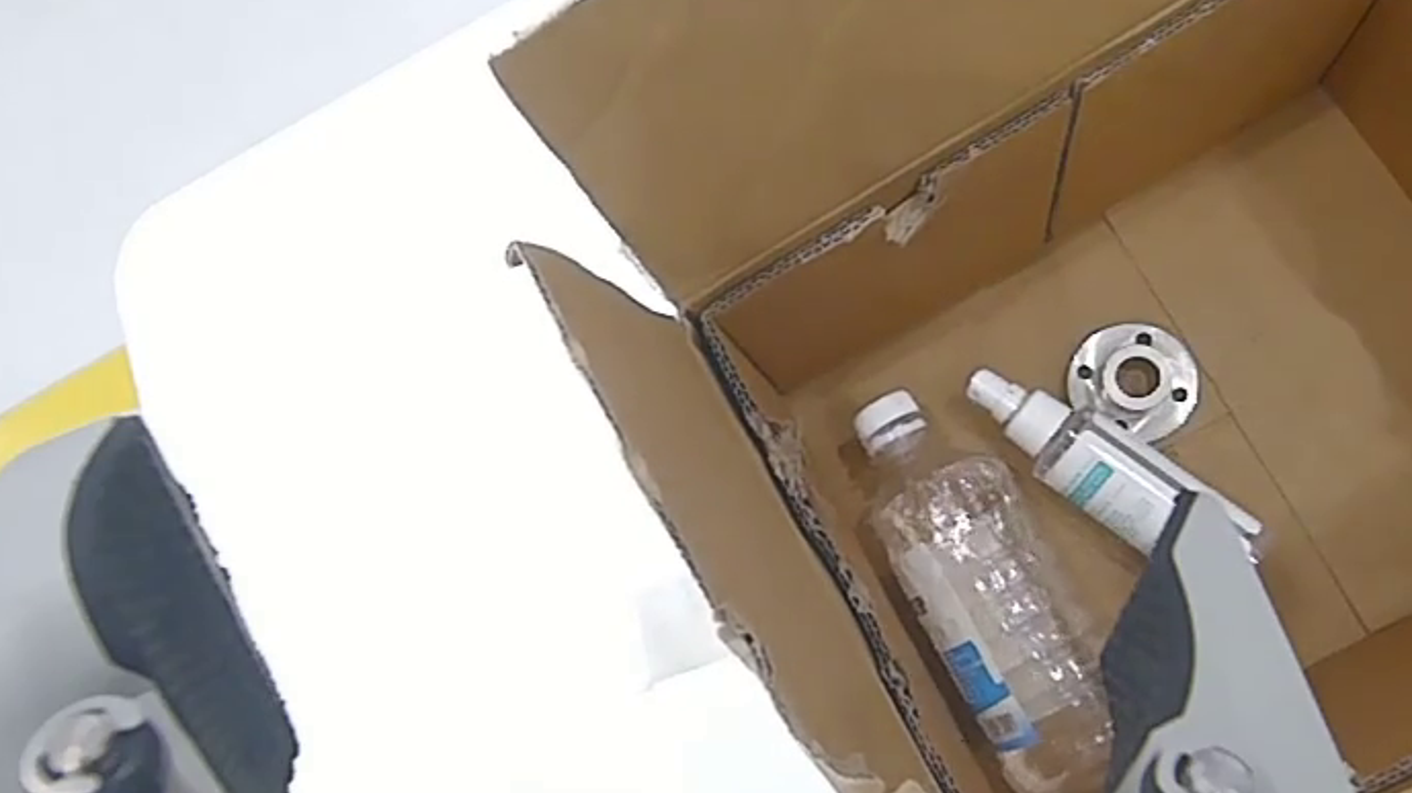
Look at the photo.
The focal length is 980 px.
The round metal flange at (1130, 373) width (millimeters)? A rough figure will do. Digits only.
58

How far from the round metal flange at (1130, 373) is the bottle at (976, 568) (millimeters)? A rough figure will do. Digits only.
124

